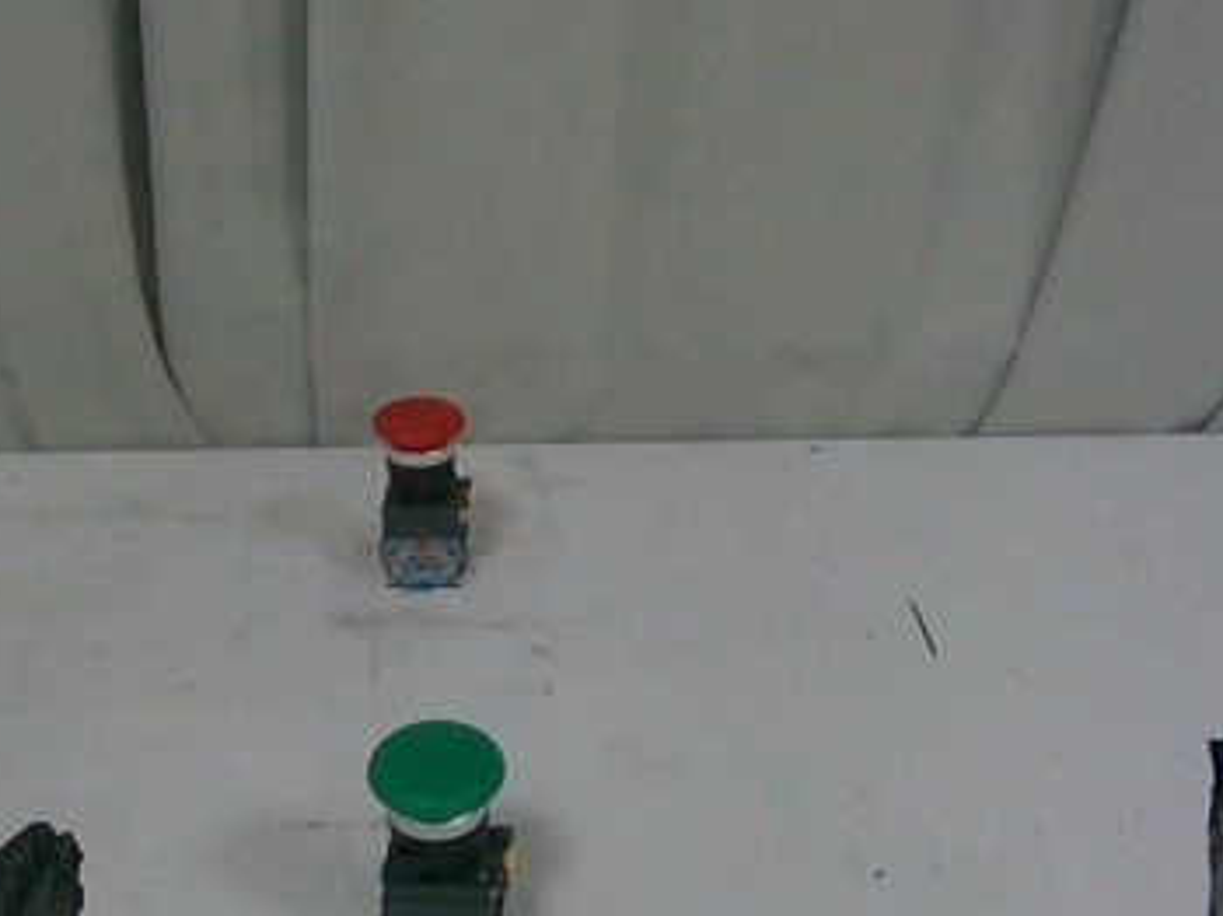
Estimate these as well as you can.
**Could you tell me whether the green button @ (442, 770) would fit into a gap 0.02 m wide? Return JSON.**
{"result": false}

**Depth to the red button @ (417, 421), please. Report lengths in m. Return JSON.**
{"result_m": 0.565}

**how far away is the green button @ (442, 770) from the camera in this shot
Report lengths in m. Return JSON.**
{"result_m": 0.383}

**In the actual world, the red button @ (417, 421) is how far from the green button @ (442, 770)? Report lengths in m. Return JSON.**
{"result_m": 0.213}

